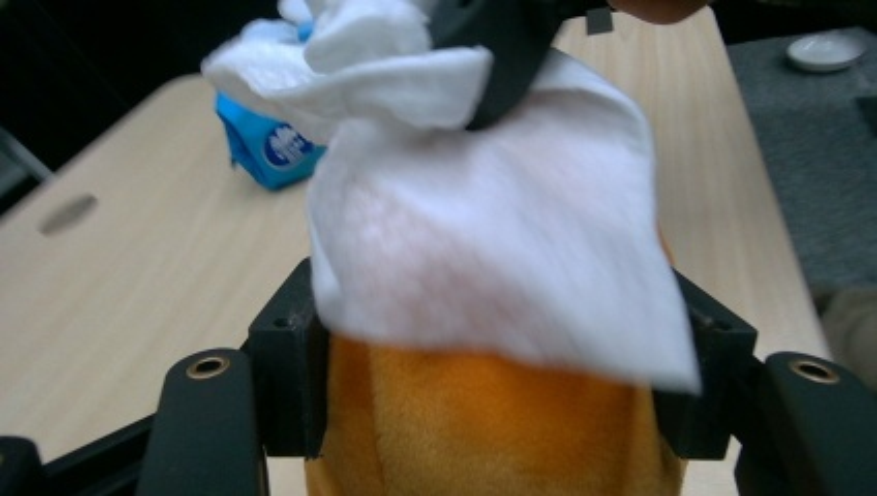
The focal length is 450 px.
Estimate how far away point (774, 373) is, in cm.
6.5
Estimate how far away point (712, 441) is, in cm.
7.4
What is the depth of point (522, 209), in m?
0.08
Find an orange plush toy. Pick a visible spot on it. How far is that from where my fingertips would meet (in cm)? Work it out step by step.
Where the fingertips would meet: pixel (476, 278), depth ≈ 11.4 cm
Orange plush toy: pixel (487, 424), depth ≈ 6.9 cm
Forward = object depth - fingertip depth = 6.9 - 11.4 = -4.5 cm
Right of the fingertips ≈ -0.2 cm
Down from the fingertips ≈ 2.0 cm
Distance = sqrt(forward^2 + right^2 + down^2) = sqrt((-4.5)^2 + (-0.2)^2 + 2.0^2) = 4.9 cm
